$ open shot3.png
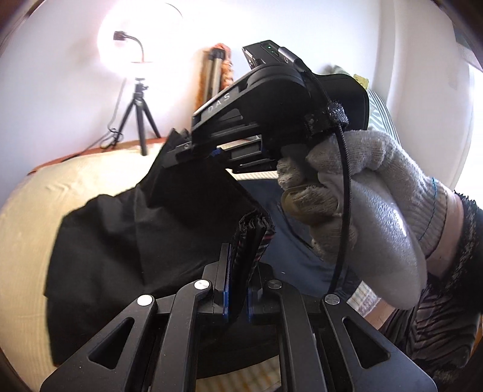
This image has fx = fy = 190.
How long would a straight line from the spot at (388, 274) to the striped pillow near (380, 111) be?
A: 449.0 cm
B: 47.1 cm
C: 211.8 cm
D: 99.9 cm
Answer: D
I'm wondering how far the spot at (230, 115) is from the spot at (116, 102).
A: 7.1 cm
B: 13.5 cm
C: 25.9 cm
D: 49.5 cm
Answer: D
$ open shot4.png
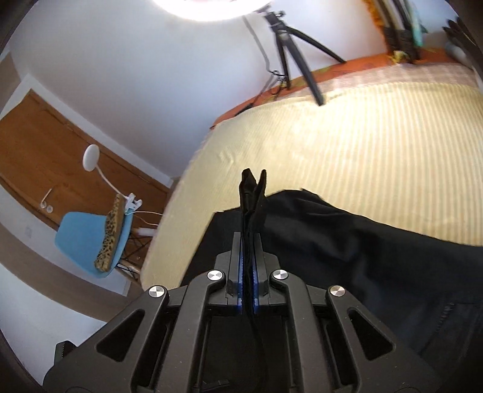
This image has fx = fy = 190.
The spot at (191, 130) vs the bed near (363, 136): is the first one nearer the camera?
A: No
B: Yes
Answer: A
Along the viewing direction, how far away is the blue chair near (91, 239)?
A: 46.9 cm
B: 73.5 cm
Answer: B
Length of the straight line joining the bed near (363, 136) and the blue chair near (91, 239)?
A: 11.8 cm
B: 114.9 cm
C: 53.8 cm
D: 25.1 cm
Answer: B
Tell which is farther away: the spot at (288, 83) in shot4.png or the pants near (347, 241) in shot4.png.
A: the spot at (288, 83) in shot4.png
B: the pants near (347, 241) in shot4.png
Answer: A
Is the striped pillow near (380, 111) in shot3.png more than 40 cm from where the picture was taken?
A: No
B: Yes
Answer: B
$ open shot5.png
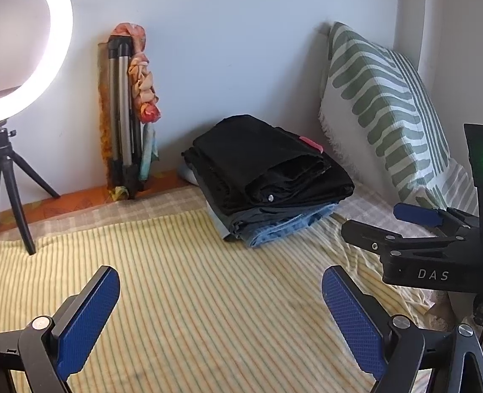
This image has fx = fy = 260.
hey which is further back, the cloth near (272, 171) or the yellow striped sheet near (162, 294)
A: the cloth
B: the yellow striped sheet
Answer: A
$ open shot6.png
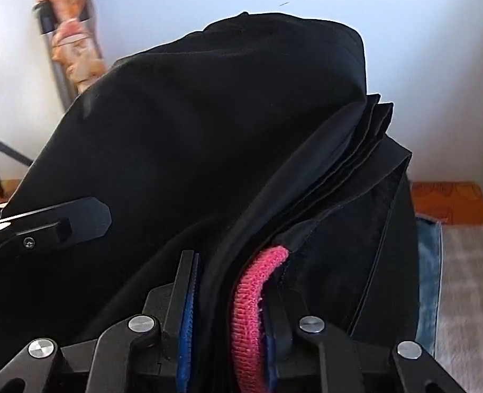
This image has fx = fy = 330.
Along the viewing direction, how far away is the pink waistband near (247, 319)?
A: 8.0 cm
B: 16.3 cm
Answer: A
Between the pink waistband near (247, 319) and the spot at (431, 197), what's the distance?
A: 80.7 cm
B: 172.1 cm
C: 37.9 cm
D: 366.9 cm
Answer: C
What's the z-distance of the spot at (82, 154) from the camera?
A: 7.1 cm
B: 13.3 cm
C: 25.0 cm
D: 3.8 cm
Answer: B
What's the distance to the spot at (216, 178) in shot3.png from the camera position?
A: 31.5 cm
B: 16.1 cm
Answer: B
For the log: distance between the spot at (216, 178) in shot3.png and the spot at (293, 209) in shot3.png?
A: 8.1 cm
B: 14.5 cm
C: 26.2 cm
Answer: A
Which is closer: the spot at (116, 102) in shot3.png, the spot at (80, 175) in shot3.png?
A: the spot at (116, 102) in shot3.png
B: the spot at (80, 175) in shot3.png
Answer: B
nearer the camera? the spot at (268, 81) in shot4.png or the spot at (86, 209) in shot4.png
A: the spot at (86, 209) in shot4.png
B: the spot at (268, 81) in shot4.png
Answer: B
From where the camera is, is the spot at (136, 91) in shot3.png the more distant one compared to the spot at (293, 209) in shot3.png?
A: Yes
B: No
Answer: A
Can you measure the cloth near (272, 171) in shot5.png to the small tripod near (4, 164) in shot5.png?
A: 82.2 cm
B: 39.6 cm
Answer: B
